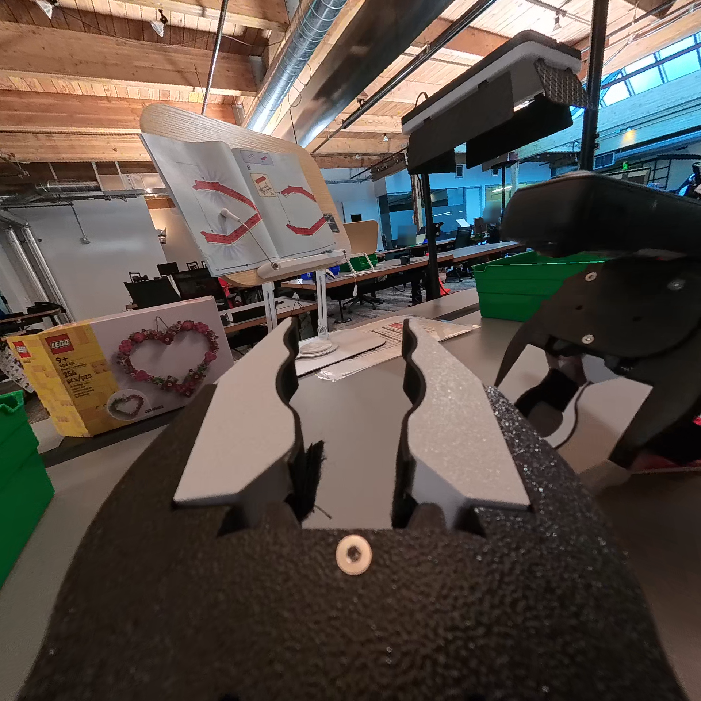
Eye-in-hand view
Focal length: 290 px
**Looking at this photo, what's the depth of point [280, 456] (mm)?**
~70 millimeters

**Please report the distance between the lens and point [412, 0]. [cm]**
~209.7 centimeters

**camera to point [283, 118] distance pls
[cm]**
~422.1 centimeters

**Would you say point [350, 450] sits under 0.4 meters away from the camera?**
yep

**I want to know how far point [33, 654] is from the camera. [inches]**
~6.1 inches

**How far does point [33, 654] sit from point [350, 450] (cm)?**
~21.4 centimeters

